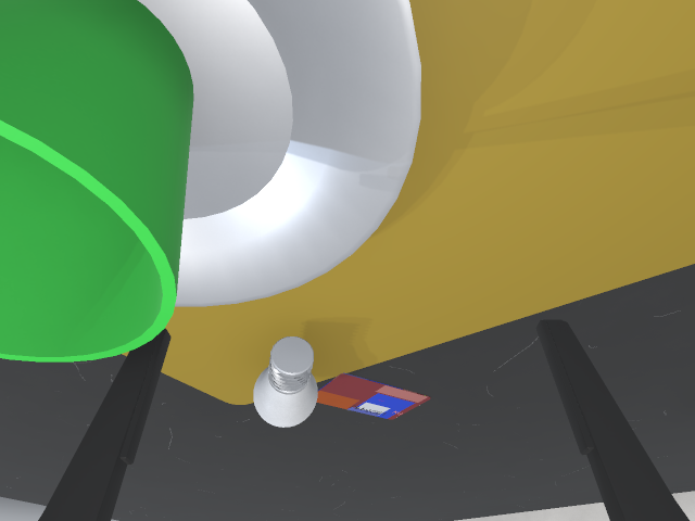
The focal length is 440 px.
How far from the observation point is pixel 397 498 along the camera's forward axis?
0.611 metres

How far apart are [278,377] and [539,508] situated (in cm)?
62.9

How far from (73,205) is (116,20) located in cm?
6.4

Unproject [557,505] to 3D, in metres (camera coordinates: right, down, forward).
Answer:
(0.319, 0.372, 0.663)

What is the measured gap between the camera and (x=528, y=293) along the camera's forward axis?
0.249 metres

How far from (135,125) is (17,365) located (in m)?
0.293

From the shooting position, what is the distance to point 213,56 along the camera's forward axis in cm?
14.1

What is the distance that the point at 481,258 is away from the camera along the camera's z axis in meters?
0.225

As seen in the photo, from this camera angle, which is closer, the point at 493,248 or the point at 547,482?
the point at 493,248

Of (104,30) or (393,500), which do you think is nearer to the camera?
(104,30)

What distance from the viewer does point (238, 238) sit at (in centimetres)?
19.7

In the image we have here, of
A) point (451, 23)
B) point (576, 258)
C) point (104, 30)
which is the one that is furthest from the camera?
point (576, 258)

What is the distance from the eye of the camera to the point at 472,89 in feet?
0.509

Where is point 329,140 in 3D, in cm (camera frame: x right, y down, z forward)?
(-0.7, -4.4, 15.8)

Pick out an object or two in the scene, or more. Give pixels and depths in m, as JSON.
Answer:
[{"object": "card", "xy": [368, 396], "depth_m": 0.348}, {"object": "cup", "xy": [116, 141], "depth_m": 0.085}, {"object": "plate", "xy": [290, 137], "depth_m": 0.164}, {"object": "bulb", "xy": [287, 384], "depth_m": 0.254}]

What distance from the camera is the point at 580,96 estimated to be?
158 mm

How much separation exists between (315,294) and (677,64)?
7.24 inches

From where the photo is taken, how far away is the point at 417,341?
28.6 cm
